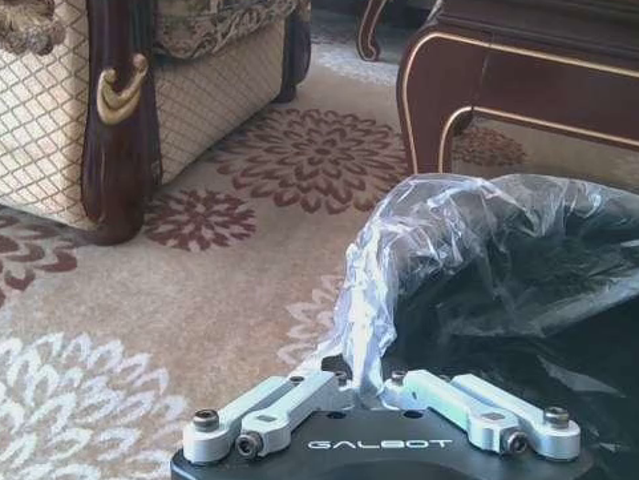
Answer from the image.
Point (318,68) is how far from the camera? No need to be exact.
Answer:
Approximately 74 in.
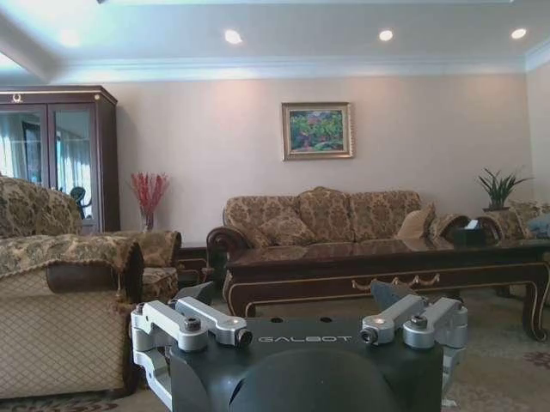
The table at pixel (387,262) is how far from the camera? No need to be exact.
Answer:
Approximately 65 in.
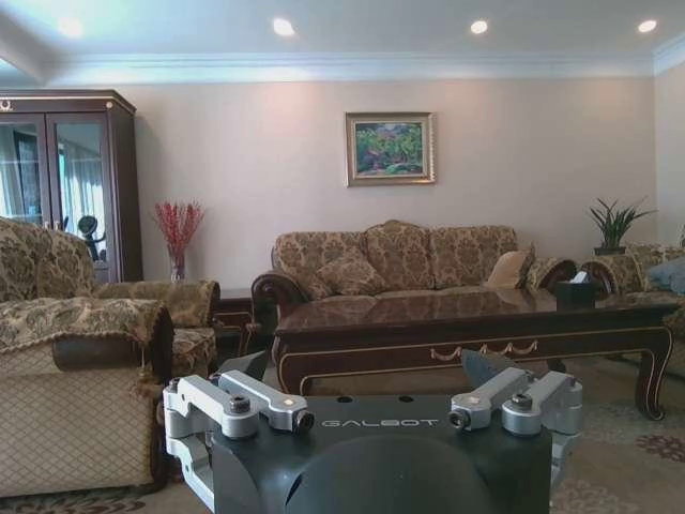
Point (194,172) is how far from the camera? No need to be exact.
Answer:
Approximately 140 in.
